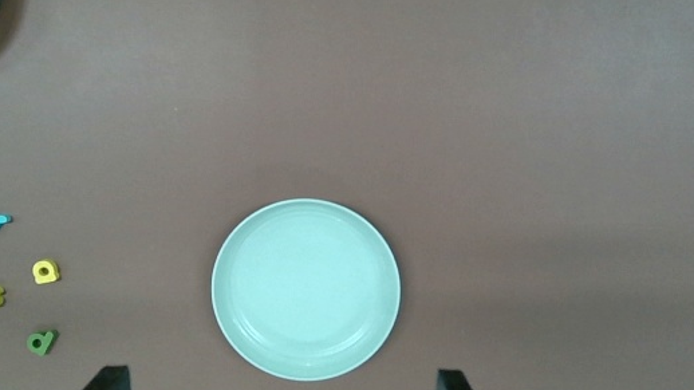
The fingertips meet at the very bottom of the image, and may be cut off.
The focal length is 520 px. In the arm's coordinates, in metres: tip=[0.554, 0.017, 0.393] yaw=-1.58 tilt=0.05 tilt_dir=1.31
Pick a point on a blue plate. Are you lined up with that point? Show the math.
Blue plate: at (306, 278)
Where the gripper would land: (325, 211)
Gap right in the image ≈ -0.021 m
Gap up in the image ≈ -0.074 m
Image right, in the arm's axes = (cos(yaw), sin(yaw)) = (cos(-1.58), sin(-1.58)) = (-0.009, -1.000)
Image up, in the arm's axes = (-sin(yaw), cos(yaw)) = (1.000, -0.009)
Move = gap right × image right + gap up × image up = -0.021 × (-0.009, -1.000) + (-0.074) × (1.000, -0.009) = (-0.074, 0.022) m
Target = tip + move = (0.554, 0.017) + (-0.074, 0.022) = (0.480, 0.039) m
Length of the move = √((-0.074)² + 0.022²) = 0.077 m
Lined up (within 0.02 m)? 0.077 ≥ 0.02, so no
